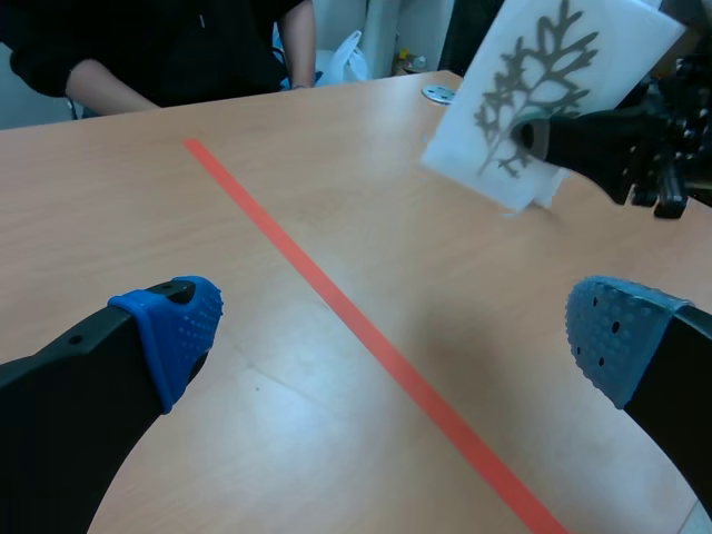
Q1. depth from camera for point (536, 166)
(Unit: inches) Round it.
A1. roughly 12 inches

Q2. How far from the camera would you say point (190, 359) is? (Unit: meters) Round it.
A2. roughly 0.10 meters

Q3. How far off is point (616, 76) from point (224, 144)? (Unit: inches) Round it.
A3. roughly 17 inches

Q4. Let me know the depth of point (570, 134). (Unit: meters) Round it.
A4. roughly 0.27 meters

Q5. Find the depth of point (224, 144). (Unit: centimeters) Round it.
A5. roughly 55 centimeters

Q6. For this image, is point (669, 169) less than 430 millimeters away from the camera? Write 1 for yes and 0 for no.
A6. 1

